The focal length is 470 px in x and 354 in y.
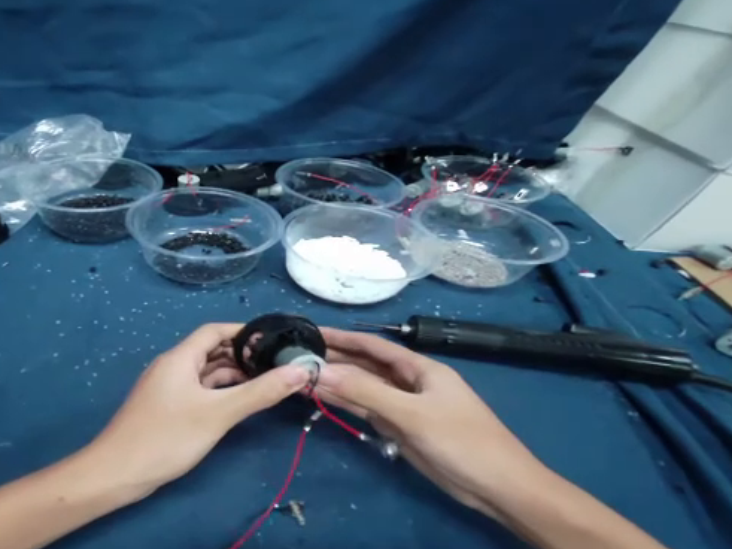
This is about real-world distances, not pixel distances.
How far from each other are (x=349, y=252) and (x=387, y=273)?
0.047 m

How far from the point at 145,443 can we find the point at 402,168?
613 millimetres

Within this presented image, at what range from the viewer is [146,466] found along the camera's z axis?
19.9 cm

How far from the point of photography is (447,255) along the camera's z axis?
52.6 cm

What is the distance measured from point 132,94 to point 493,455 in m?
0.527

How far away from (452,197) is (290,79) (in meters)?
0.249

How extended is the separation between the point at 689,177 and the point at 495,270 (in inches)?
9.37

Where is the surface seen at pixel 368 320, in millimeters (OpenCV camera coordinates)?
(-1, 51, 418)

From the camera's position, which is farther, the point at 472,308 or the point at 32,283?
the point at 472,308

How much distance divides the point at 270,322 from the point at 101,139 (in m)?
0.381

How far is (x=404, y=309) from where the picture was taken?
449 mm

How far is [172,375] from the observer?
0.228 meters

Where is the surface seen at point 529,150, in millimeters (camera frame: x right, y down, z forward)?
(196, -210, 681)

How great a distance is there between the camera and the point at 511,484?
0.250 metres

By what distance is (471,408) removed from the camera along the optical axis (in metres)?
0.266

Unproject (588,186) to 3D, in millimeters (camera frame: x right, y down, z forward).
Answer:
(275, -155, 727)

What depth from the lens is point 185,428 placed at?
21.2 centimetres

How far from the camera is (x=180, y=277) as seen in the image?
15.75 inches

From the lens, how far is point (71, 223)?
39.9 cm
